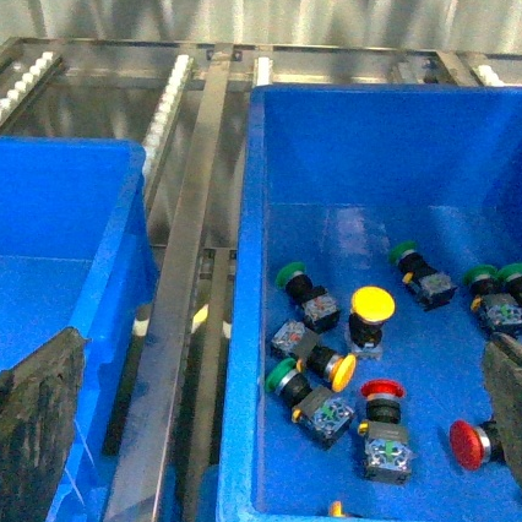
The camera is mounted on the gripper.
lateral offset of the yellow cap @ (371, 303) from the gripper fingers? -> right by 124 mm
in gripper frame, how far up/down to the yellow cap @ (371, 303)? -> down by 224 mm
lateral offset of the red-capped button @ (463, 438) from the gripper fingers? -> right by 175 mm
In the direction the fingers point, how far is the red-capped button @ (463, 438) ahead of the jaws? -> 181 mm
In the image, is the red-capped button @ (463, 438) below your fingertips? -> yes
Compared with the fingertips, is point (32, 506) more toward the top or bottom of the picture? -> bottom
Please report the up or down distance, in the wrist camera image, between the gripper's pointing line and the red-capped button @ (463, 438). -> down by 267 mm
